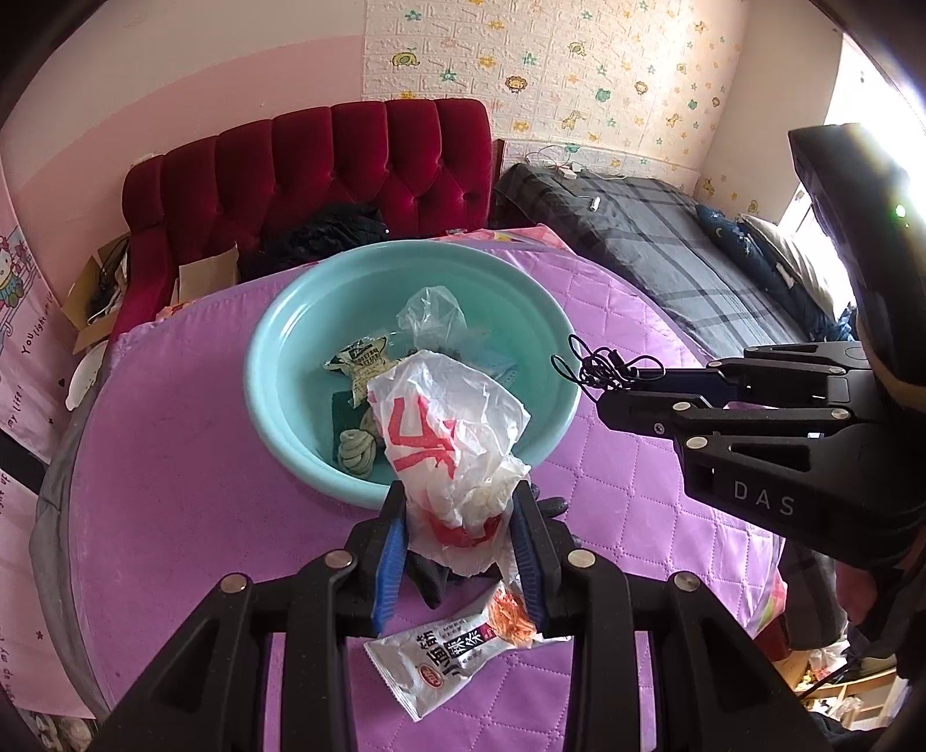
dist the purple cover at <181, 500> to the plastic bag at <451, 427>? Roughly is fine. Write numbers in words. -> thirty-two centimetres
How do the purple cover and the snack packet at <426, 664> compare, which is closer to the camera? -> the snack packet
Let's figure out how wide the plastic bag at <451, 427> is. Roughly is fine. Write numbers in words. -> four centimetres
